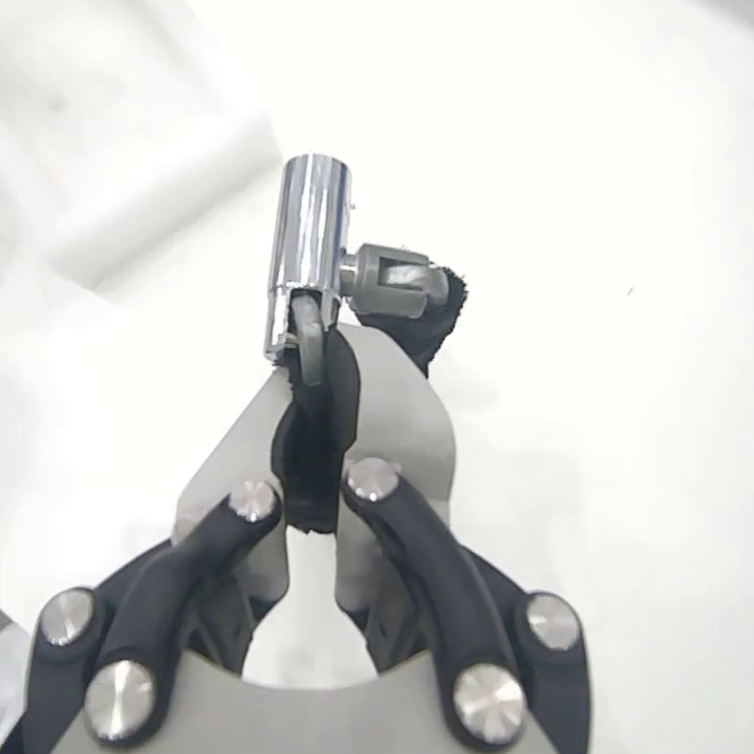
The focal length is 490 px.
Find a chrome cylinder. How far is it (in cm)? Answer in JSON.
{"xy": [312, 216], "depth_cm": 12.1}
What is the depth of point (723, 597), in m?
0.259
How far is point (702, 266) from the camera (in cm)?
28.8
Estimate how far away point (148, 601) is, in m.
0.069
